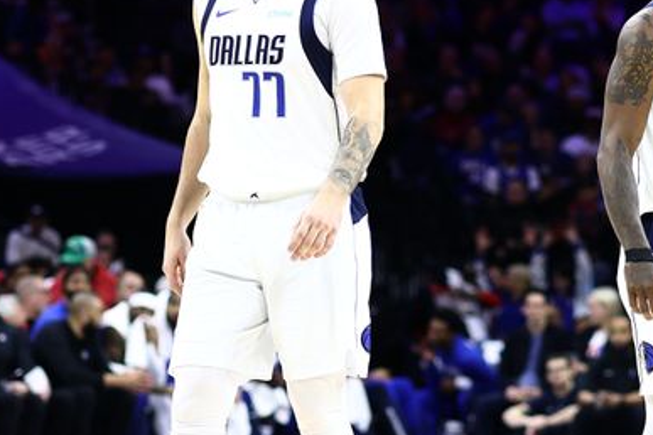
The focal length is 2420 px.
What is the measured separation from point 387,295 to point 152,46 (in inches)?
142

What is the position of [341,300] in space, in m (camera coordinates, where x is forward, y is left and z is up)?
(6.86, -0.04, -0.24)

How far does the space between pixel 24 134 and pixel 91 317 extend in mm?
3036

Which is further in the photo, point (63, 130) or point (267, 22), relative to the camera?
point (63, 130)

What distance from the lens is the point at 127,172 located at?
793 inches

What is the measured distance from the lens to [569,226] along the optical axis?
70.7ft

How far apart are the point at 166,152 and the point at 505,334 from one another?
10.5 ft

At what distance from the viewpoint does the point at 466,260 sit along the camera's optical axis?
2187 centimetres

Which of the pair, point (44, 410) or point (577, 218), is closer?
point (44, 410)

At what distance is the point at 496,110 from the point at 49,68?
5143 millimetres

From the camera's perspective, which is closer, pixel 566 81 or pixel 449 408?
pixel 449 408

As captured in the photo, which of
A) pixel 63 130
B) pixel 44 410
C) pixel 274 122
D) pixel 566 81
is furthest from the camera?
pixel 566 81

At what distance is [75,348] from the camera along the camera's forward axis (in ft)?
56.6

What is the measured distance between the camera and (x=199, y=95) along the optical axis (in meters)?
7.31

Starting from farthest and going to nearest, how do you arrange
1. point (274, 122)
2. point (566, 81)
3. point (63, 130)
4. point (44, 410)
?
point (566, 81), point (63, 130), point (44, 410), point (274, 122)

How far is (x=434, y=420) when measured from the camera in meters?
19.9

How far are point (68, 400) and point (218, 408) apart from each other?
10.4m

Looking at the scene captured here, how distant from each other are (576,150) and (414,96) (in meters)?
1.65

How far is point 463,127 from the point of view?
23523 millimetres

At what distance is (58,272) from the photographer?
61.6ft

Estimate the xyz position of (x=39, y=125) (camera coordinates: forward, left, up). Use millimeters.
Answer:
(20081, 2351, 754)

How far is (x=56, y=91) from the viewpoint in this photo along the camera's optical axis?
2118cm

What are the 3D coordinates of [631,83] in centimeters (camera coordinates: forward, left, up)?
(691, -87, 38)
